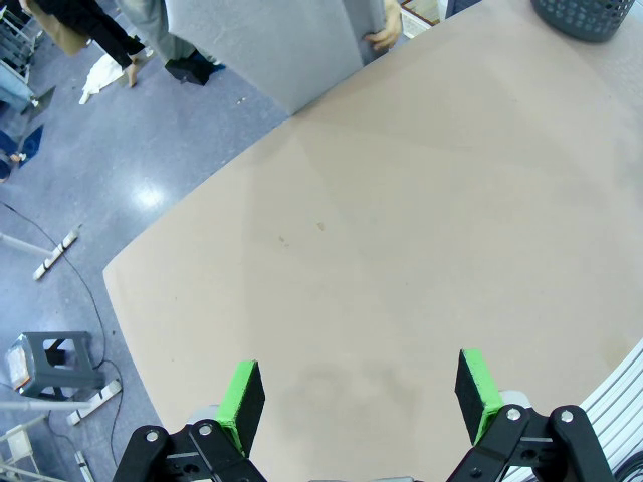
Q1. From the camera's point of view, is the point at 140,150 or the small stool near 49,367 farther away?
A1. point at 140,150

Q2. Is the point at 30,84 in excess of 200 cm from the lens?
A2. Yes.

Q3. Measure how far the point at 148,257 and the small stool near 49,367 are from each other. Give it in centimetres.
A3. 126.6

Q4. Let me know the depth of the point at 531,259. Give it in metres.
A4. 0.404

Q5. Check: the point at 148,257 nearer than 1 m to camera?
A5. Yes.

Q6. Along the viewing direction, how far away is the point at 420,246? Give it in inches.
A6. 17.6

